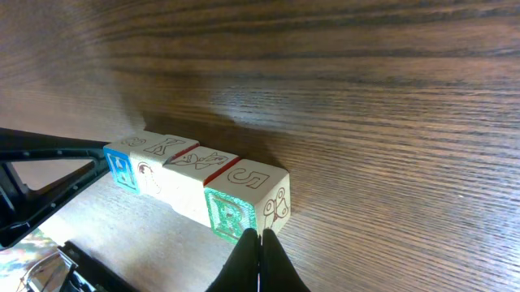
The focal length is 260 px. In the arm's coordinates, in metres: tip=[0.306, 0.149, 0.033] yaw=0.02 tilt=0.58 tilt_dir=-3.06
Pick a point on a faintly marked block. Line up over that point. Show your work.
Faintly marked block: pixel (248, 194)
Going straight down, the gripper lands at: (307, 183)
Gap right in the picture ~ -0.016 m
Gap up in the picture ~ 0.003 m
Picture right, in the arm's axes = (cos(yaw), sin(yaw)) = (cos(0.02), sin(0.02)) = (1.000, 0.020)
Picture up, in the arm's axes = (-sin(yaw), cos(yaw)) = (-0.020, 1.000)
Move = gap right * picture right + gap up * picture up = -0.016 * (1.000, 0.020) + 0.003 * (-0.020, 1.000) = (-0.016, 0.003) m
Goal = tip + move = (0.306, 0.149) + (-0.016, 0.003) = (0.290, 0.152) m
Length of the move = sqrt((-0.016)**2 + 0.003**2) = 0.016 m
Lined up before the move (within 0.02 m)? 0.016 < 0.02, so yes
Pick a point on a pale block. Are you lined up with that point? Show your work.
Pale block: pixel (168, 147)
Going straight down, the gripper lands at: (307, 183)
Gap right in the picture ~ -0.081 m
Gap up in the picture ~ 0.004 m
Picture right, in the arm's axes = (cos(yaw), sin(yaw)) = (cos(0.02), sin(0.02)) = (1.000, 0.020)
Picture up, in the arm's axes = (-sin(yaw), cos(yaw)) = (-0.020, 1.000)
Move = gap right * picture right + gap up * picture up = -0.081 * (1.000, 0.020) + 0.004 * (-0.020, 1.000) = (-0.081, 0.002) m
Goal = tip + move = (0.306, 0.149) + (-0.081, 0.002) = (0.225, 0.151) m
Length of the move = sqrt((-0.081)**2 + 0.002**2) = 0.081 m
Lined up (within 0.02 m)? 0.081 >= 0.02, so no
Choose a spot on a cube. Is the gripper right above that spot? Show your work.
Cube: pixel (118, 149)
Going straight down, the gripper lands at: (307, 183)
Gap right in the picture ~ -0.112 m
Gap up in the picture ~ -0.001 m
Picture right, in the arm's axes = (cos(yaw), sin(yaw)) = (cos(0.02), sin(0.02)) = (1.000, 0.020)
Picture up, in the arm's axes = (-sin(yaw), cos(yaw)) = (-0.020, 1.000)
Move = gap right * picture right + gap up * picture up = -0.112 * (1.000, 0.020) + (-0.001) * (-0.020, 1.000) = (-0.112, -0.003) m
Goal = tip + move = (0.306, 0.149) + (-0.112, -0.003) = (0.194, 0.146) m
Length of the move = sqrt((-0.112)**2 + (-0.003)**2) = 0.112 m
Lined up (within 0.02 m)? 0.112 >= 0.02, so no
